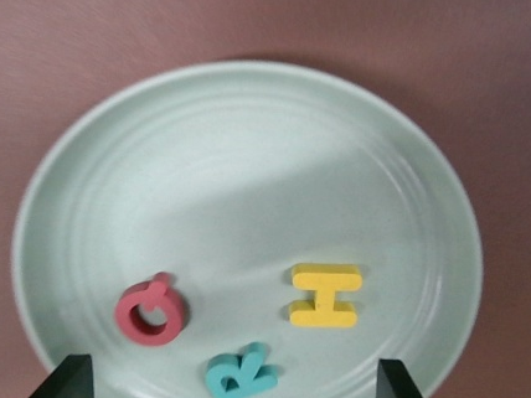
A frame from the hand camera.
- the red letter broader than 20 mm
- yep
